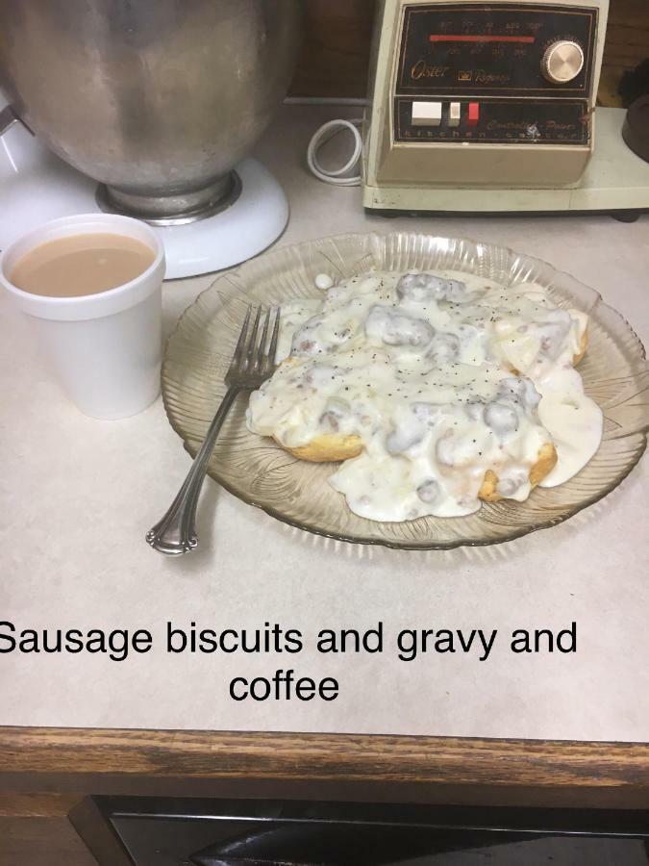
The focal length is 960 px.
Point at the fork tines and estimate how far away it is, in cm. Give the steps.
Position in the image: (254, 345)
Edge pixels: (246, 371), (269, 307)
Apparent span = sqrt((269 - 246)^2 + (371 - 307)^2) = 68 px
Actual span ≈ 4.5 cm
Distance from the camera = focal length * actual span / apparent span = 960 * 4.5 / 68 = 63.5 cm
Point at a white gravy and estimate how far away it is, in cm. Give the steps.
Position in the image: (432, 390)
Edge pixels: (267, 381), (599, 410)
Apparent span = sqrt((599 - 267)^2 + (410 - 381)^2) = 333 px
Actual span ≈ 20.7 cm
Distance from the camera = focal length * actual span / apparent span = 960 * 20.7 / 333 = 59.7 cm
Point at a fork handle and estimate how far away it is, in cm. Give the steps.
Position in the image: (188, 493)
Edge pixels: (165, 552), (235, 387)
Apparent span = sqrt((235 - 165)^2 + (552 - 387)^2) = 179 px
Actual span ≈ 10.0 cm
Distance from the camera = focal length * actual span / apparent span = 960 * 10.0 / 179 = 53.6 cm
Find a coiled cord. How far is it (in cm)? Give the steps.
Position in the image: (350, 163)
Edge pixels: (335, 184), (336, 120)
Apparent span = sqrt((336 - 335)^2 + (184 - 120)^2) = 64 px
Actual span ≈ 5.5 cm
Distance from the camera = focal length * actual span / apparent span = 960 * 5.5 / 64 = 82.5 cm
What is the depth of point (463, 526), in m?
0.55
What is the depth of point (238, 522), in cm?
56.2
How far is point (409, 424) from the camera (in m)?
0.56
